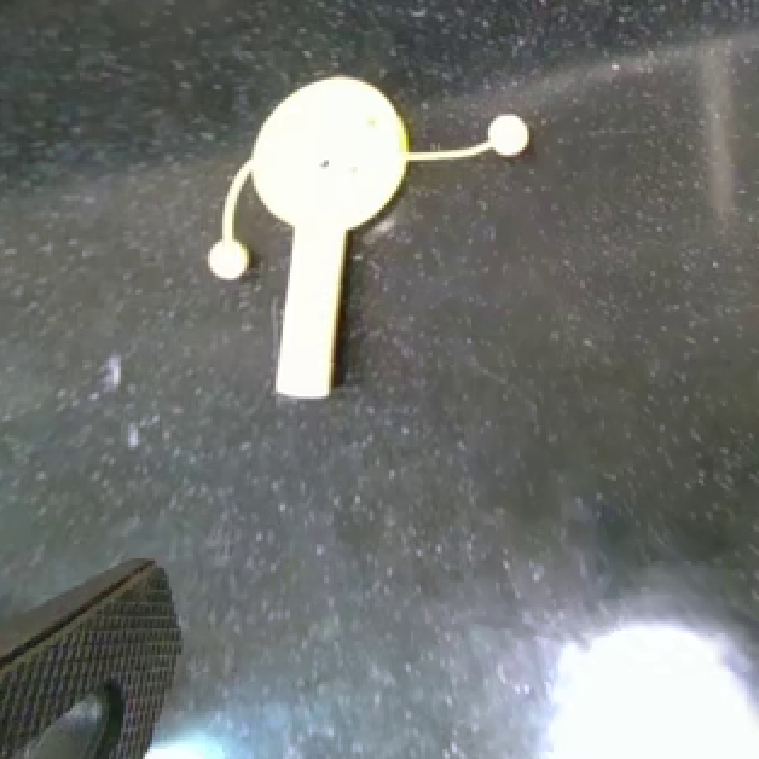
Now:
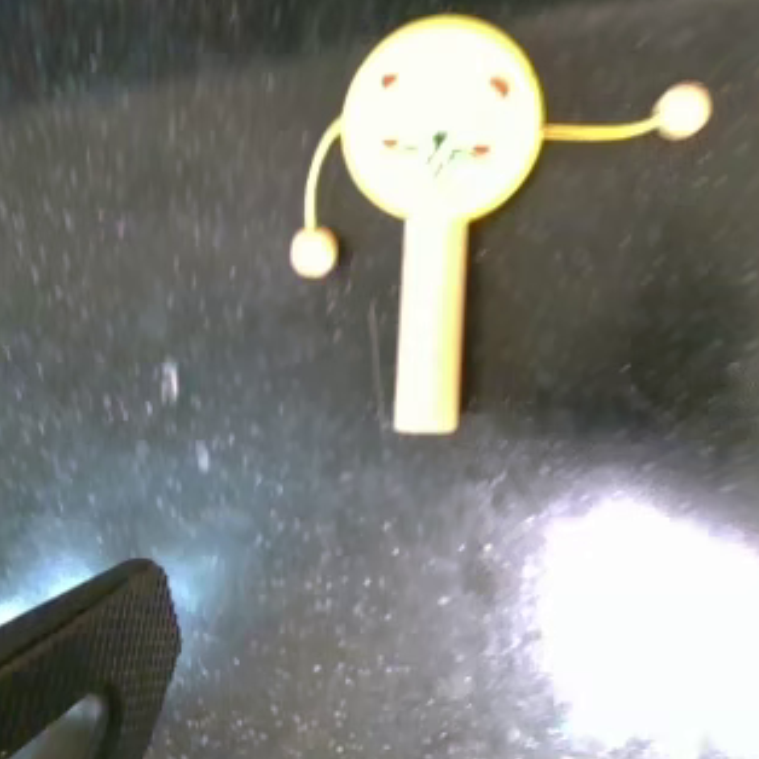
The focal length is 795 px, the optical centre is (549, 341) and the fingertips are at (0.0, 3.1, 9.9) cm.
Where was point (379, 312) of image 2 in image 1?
[279, 307]
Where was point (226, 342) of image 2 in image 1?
[159, 337]
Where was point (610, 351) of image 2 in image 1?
[456, 328]
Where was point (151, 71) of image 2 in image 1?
[119, 130]
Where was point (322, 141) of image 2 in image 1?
[239, 174]
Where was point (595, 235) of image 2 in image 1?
[447, 236]
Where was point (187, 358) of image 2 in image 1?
[128, 353]
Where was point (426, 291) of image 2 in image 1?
[305, 277]
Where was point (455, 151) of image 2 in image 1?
[335, 172]
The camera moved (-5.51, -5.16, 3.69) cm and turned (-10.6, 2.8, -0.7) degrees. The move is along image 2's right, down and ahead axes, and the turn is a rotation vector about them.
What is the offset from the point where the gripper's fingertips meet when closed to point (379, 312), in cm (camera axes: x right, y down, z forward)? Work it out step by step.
Same point in image 1: (279, 307)
Lens distortion: small
Without the rotation = (279, 307) rotated by (10.6, -2.8, 0.7) degrees = (228, 151)
Shift in y = 151 - 312 = -161 px
Pixels from centre = 151 - 341 = -190 px
Depth = (focal length * move down - pixels from centre * move ahead) / shift = (795 * (-5.16) - (-190) * 3.69) / (-161) = (-4102.2 - (-701.1)) / (-161) = -3401.1 / (-161) = 21.1 cm
Right of the camera = (x - centre x) * depth / focal length = (379 - 549) * 21.1 / 795 = -4.5 cm
Down from the camera = (y - centre y) * depth / focal length = (312 - 341) * 21.1 / 795 = -0.8 cm
From the fingertips = (right, down, depth) - fingertips = (-4.5, -0.8, 21.1) - (0.0, 3.1, 9.9) = (-4.5, -3.9, 11.2) cm
Would the fingertips close on that exact spot? no
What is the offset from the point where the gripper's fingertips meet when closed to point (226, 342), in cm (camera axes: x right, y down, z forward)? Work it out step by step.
Same point in image 1: (159, 337)
Lens distortion: small
Without the rotation = (159, 337) rotated by (10.6, -2.8, 0.7) degrees = (102, 181)
Shift in y = 181 - 342 = -161 px
Pixels from centre = 181 - 341 = -160 px
Depth = (focal length * move down - pixels from centre * move ahead) / shift = (795 * (-5.16) - (-160) * 3.69) / (-161) = (-4102.2 - (-590.4)) / (-161) = -3511.8 / (-161) = 21.8 cm
Right of the camera = (x - centre x) * depth / focal length = (226 - 549) * 21.8 / 795 = -8.9 cm
Down from the camera = (y - centre y) * depth / focal length = (342 - 341) * 21.8 / 795 = 0.0 cm
From the fingertips = (right, down, depth) - fingertips = (-8.9, 0.0, 21.8) - (0.0, 3.1, 9.9) = (-8.9, -3.1, 11.9) cm
Would the fingertips close on that exact spot? no
